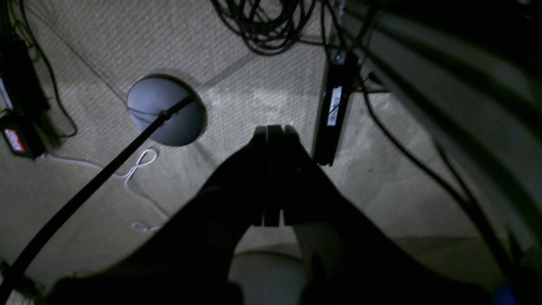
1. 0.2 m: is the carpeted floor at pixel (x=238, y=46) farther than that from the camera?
yes
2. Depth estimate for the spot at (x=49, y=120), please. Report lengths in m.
0.675 m
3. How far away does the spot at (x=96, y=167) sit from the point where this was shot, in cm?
77.2 cm
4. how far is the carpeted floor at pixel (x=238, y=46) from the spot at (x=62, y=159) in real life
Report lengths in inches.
28.7 in
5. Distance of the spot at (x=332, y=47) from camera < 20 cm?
no
